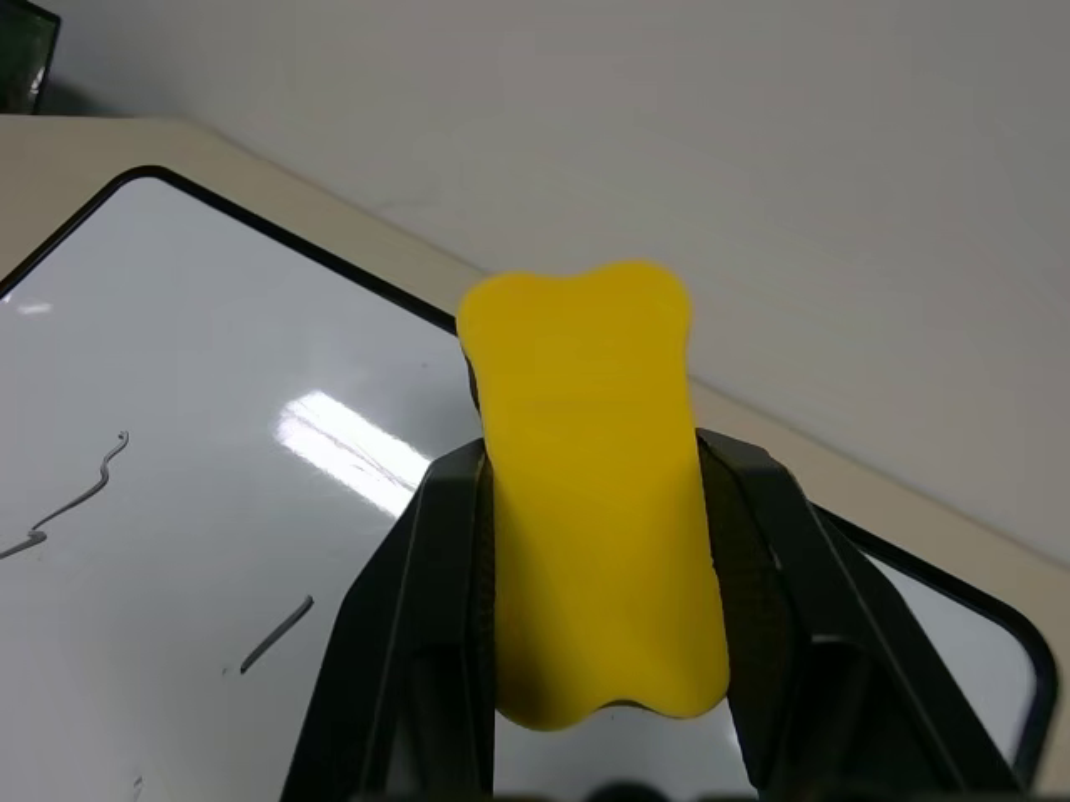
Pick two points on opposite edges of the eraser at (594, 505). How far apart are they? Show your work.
Physical size: about 6.1 cm
Edges: (570, 276), (616, 703)
Size in the image = sqrt((616 - 570)^2 + (703 - 276)^2) = 429 px
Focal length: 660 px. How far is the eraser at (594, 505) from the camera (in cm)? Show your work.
Distance = focal length * physical size / size in the image = 660 * 6.1 / 429 = 9.4 cm
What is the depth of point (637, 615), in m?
0.084
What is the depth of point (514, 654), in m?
0.083
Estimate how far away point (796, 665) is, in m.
0.063
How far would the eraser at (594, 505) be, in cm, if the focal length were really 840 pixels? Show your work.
Distance = focal length * physical size / size in the image = 840 * 6.1 / 429 = 11.9 cm
